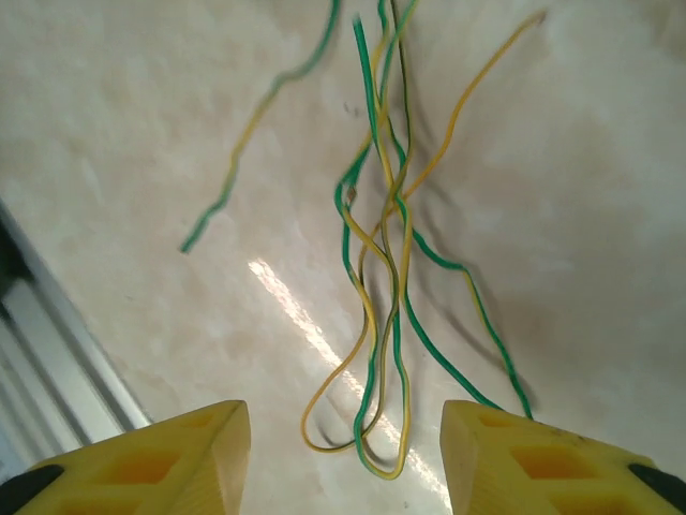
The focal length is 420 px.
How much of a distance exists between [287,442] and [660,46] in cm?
20.8

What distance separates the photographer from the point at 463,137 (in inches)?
6.42

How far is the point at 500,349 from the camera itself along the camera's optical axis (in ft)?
0.52

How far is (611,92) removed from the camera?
0.483 feet

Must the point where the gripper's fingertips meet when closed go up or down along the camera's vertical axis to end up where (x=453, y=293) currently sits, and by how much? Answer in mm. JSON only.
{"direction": "up", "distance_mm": 23}

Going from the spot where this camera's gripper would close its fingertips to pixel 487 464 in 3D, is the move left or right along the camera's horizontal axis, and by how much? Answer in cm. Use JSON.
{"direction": "right", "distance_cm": 2.2}

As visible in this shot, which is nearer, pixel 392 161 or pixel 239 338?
pixel 392 161

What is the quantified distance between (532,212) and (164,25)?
0.19 meters

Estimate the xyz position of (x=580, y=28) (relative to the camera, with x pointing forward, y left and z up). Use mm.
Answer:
(150, -85, 84)

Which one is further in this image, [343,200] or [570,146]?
[343,200]

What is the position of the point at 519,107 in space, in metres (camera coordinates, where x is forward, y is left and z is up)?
(0.157, -0.066, 0.058)

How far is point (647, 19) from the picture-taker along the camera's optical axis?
144mm

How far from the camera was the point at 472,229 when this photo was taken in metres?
0.16

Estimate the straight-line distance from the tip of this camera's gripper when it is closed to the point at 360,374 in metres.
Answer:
0.08

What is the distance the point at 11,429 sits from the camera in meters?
0.24

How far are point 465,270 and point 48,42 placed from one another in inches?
9.94

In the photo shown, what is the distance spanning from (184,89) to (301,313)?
0.12 metres

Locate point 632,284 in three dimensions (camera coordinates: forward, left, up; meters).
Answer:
(0.146, -0.101, -0.008)

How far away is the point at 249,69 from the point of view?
0.629 feet

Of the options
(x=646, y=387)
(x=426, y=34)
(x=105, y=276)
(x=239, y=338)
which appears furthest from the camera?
(x=105, y=276)

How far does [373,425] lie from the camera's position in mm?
175

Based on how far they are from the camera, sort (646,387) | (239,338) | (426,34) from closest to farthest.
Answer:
1. (646,387)
2. (426,34)
3. (239,338)

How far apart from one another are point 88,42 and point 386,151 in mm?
176

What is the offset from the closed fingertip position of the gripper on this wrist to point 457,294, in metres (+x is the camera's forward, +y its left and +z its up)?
(0.071, -0.044, 0.023)

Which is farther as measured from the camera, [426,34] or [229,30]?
[229,30]

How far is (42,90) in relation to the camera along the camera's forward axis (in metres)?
0.23

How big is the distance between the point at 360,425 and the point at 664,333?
11.7cm
